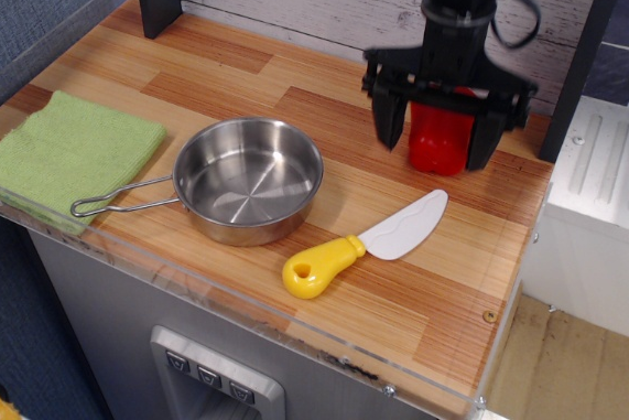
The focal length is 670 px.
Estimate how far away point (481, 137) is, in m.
0.402
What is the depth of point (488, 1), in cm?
36.3
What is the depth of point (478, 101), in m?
0.405
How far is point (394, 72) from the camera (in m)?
0.418
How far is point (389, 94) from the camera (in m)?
0.413
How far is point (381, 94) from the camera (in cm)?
41.4
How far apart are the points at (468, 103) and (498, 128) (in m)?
0.024
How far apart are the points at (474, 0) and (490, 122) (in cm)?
7.9
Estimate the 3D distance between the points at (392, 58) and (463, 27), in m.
0.061
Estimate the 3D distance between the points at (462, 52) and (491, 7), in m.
0.028
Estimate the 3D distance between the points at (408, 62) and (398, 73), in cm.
1.6
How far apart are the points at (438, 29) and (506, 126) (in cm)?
7.7
